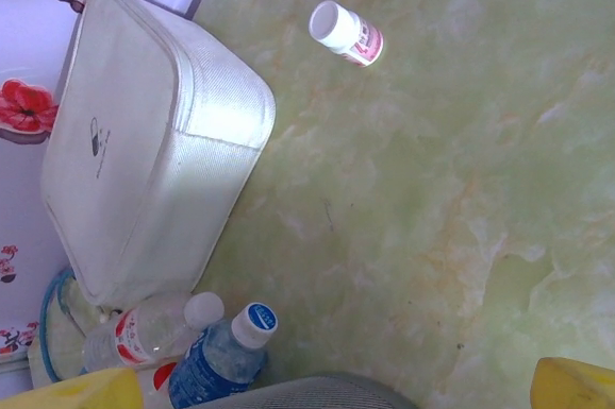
Where along the depth axis is the white-and-blue cap at column 255, row 327, counting from the camera? Give it in centimetres.
Maybe 31.3 centimeters.
Left or right of the gripper: the white-and-blue cap at column 255, row 327?
For the white-and-blue cap at column 255, row 327, it's left.
